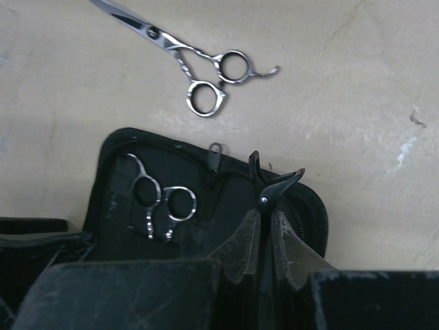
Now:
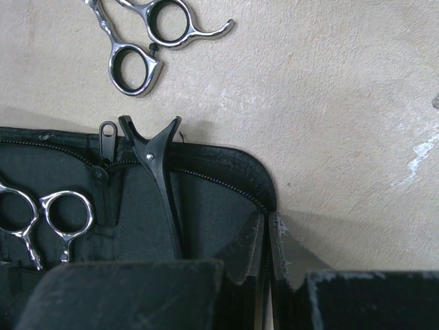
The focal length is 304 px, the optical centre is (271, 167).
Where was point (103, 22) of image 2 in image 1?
[184, 66]
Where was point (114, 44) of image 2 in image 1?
[191, 81]
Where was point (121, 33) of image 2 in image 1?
[195, 73]
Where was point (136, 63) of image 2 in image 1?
[207, 94]
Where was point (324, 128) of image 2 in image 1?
[341, 136]
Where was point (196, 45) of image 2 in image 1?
[251, 82]
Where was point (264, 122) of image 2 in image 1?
[301, 132]
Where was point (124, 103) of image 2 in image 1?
[198, 121]
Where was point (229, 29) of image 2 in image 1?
[275, 72]
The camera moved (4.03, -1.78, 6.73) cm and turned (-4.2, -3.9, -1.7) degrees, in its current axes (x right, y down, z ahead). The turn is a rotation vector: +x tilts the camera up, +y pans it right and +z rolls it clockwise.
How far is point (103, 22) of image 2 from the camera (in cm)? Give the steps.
Match in image 1: (184, 66)
Lens distortion: small
With the camera's turn undone = (184, 66) rotated by (4.2, 3.9, 1.7) degrees = (207, 40)
Parallax in x = 207 - 103 = 104 px
Pixels from centre = 207 - 271 = -64 px
Depth = (focal length · move right - pixels from centre · move ahead) / parallax = (304 · 4.03 - (-64) · 6.73) / 104 = (1225.12 - (-430.72)) / 104 = 1655.84 / 104 = 15.9 cm
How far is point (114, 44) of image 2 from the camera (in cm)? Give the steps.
Match in image 1: (191, 81)
Lens distortion: small
With the camera's turn undone = (191, 81) rotated by (4.2, 3.9, 1.7) degrees = (214, 56)
Parallax in x = 214 - 114 = 100 px
Pixels from centre = 214 - 271 = -57 px
Depth = (focal length · move right - pixels from centre · move ahead) / parallax = (304 · 4.03 - (-57) · 6.73) / 100 = (1225.12 - (-383.61)) / 100 = 1608.73 / 100 = 16.1 cm
